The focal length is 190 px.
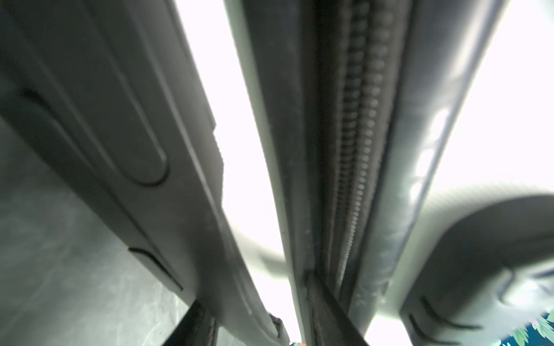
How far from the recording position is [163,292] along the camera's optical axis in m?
0.129

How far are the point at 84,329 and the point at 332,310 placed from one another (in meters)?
0.106

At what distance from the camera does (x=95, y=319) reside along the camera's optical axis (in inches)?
3.49

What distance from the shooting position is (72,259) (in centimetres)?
8.2

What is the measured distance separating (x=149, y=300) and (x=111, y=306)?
24mm

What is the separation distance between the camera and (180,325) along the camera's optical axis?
64 millimetres

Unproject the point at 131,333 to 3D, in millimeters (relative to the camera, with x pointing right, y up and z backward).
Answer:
(-73, -81, -105)

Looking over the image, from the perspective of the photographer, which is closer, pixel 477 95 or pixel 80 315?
pixel 477 95

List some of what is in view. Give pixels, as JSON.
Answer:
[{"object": "zipper", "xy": [357, 150]}, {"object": "handle", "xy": [120, 120]}]

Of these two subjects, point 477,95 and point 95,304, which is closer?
point 477,95

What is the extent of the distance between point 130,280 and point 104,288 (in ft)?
0.045

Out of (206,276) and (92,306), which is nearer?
(206,276)

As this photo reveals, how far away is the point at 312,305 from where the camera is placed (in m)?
0.080

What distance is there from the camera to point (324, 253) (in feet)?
0.281

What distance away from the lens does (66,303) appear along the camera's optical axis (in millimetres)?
79

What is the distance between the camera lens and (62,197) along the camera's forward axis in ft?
0.262

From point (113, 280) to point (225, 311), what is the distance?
66 millimetres

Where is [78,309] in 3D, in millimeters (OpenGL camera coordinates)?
(-80, -54, -83)
